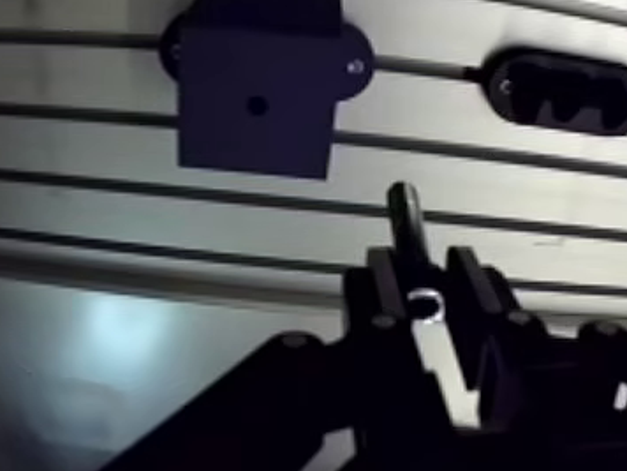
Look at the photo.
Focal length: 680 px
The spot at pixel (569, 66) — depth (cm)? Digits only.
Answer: 35.5
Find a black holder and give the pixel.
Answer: (566, 90)
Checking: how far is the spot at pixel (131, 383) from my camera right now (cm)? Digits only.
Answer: 52.0
